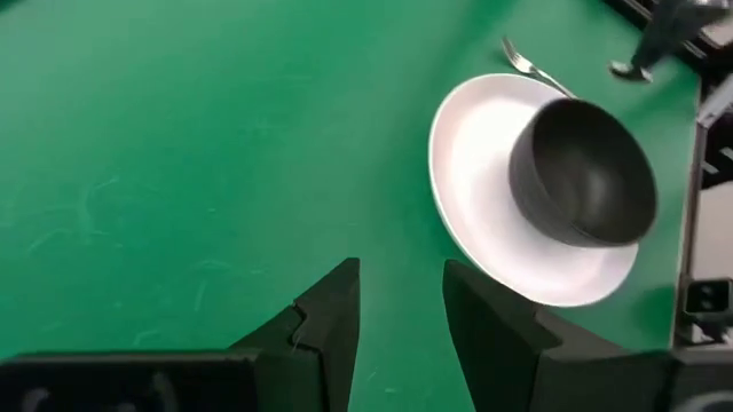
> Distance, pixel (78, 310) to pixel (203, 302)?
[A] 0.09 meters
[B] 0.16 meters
[A] 0.09 meters
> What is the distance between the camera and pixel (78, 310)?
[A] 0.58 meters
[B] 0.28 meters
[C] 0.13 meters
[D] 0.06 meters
[B] 0.28 meters
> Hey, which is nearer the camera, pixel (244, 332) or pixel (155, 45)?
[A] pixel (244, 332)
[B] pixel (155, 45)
[A] pixel (244, 332)
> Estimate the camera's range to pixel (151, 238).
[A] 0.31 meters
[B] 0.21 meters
[A] 0.31 meters
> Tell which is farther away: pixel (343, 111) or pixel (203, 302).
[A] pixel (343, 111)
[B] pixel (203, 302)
[A] pixel (343, 111)
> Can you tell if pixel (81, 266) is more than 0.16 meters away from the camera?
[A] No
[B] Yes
[B] Yes
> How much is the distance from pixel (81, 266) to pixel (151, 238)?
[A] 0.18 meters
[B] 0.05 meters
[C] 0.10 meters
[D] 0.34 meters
[B] 0.05 meters
